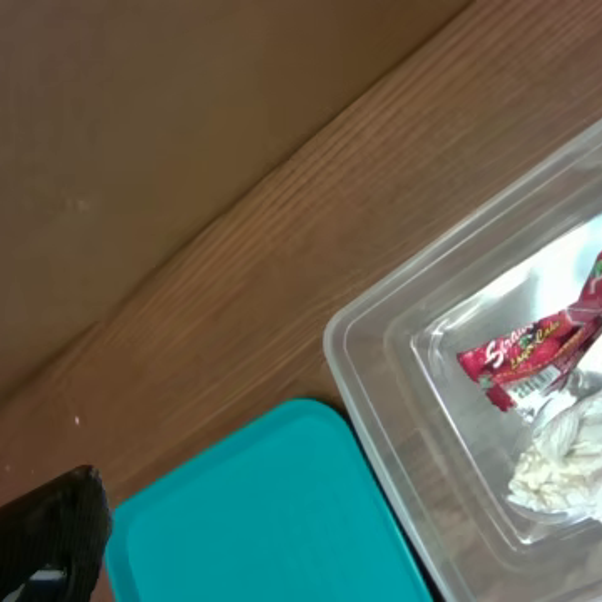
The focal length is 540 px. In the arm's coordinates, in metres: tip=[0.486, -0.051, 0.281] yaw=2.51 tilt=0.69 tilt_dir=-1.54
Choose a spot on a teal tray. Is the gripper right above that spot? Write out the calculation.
Teal tray: at (263, 525)
Spot straight below the gripper: (563, 393)
Error right in the picture ≈ -0.241 m
Error up in the picture ≈ -0.121 m
Picture right, in the arm's axes = (cos(yaw), sin(yaw)) = (cos(2.51), sin(2.51)) = (-0.807, 0.590)
Picture up, in the arm's axes = (-sin(yaw), cos(yaw)) = (-0.590, -0.807)
Move = error right · picture right + error up · picture up = -0.241 · (-0.807, 0.590) + (-0.121) · (-0.590, -0.807) = (0.266, -0.045) m
Target = tip + move = (0.486, -0.051) + (0.266, -0.045) = (0.752, -0.096) m
Length of the move = √(0.266² + (-0.045)²) = 0.270 m
Lined up (within 0.02 m)? 0.270 ≥ 0.02, so no
